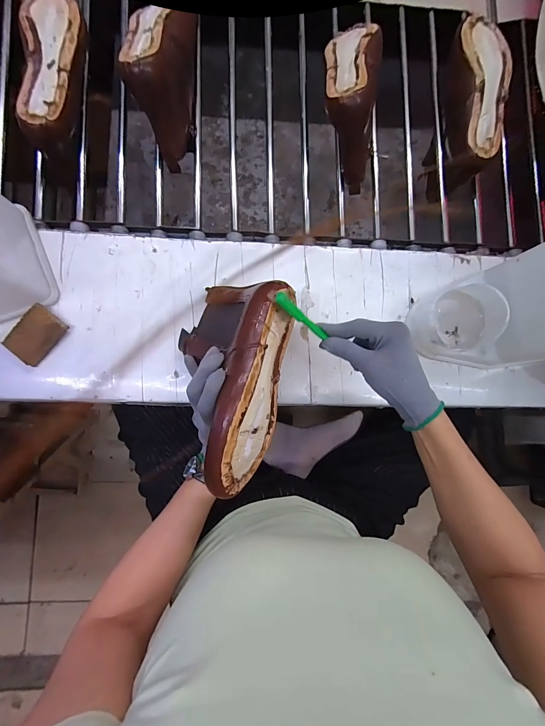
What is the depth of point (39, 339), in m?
0.405
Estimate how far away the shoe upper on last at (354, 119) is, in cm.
47.9
